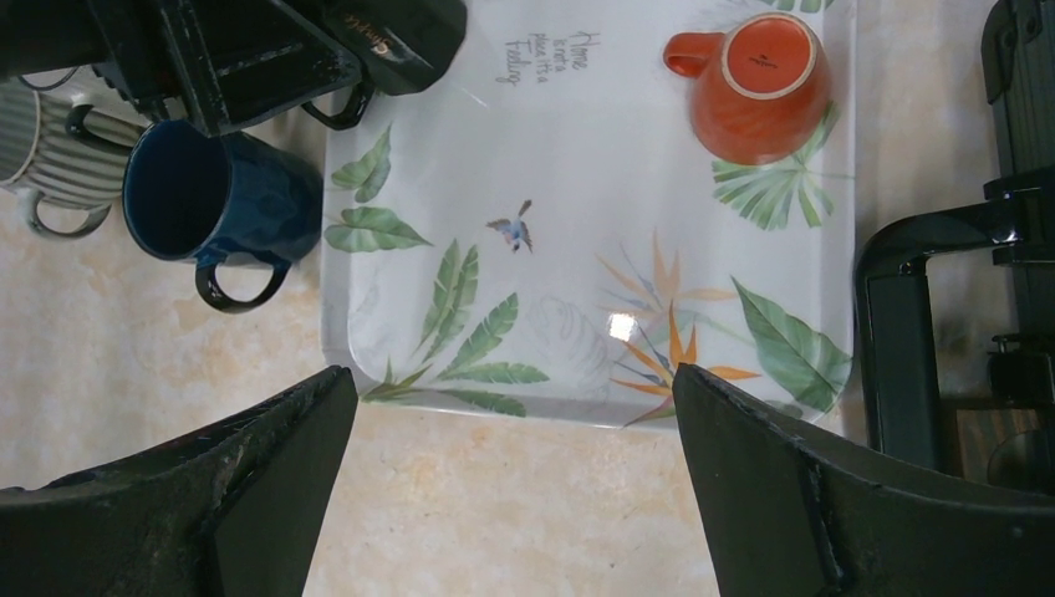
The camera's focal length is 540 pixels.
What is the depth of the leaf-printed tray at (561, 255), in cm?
31.5
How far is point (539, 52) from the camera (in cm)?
32.2
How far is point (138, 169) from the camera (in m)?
0.327
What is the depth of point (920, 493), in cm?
6.5
